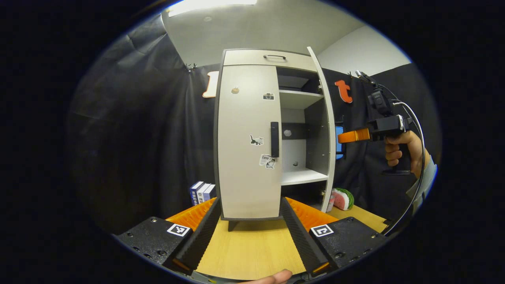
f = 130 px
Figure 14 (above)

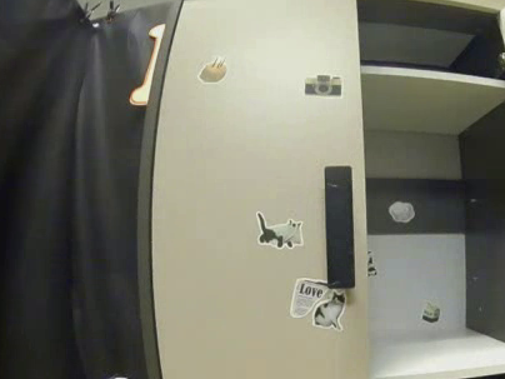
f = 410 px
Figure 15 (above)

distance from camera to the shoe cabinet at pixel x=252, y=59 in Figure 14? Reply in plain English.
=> In camera coordinates, the shoe cabinet at pixel x=252, y=59 in Figure 14 has a depth of 48.6 centimetres.
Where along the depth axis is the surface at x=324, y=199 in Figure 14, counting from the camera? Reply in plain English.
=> Looking through the camera, the surface at x=324, y=199 in Figure 14 is about 47.5 centimetres away.
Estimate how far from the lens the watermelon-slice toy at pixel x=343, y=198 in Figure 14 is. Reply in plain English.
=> The distance from the camera to the watermelon-slice toy at pixel x=343, y=198 in Figure 14 comes out to 55.1 centimetres.
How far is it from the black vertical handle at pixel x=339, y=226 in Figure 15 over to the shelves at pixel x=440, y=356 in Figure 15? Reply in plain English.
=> A string stretched from the black vertical handle at pixel x=339, y=226 in Figure 15 to the shelves at pixel x=440, y=356 in Figure 15 would measure 28.0 centimetres.
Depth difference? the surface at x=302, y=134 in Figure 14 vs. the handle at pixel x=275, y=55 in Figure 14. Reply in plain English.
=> The difference in camera distance, the surface at x=302, y=134 in Figure 14 minus the handle at pixel x=275, y=55 in Figure 14, is 28.5 centimetres.
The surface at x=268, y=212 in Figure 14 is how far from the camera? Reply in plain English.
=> From where the picture was taken, the surface at x=268, y=212 in Figure 14 is about 49.1 centimetres away.
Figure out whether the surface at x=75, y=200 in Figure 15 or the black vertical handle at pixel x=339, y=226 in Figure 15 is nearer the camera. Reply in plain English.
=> Measured from the camera, the closer of the black vertical handle at pixel x=339, y=226 in Figure 15 and the surface at x=75, y=200 in Figure 15 is the black vertical handle at pixel x=339, y=226 in Figure 15.
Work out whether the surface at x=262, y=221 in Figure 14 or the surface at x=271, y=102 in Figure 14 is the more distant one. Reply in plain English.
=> Ranking the surface at x=262, y=221 in Figure 14 and the surface at x=271, y=102 in Figure 14 by depth, the farther comes out as the surface at x=262, y=221 in Figure 14.
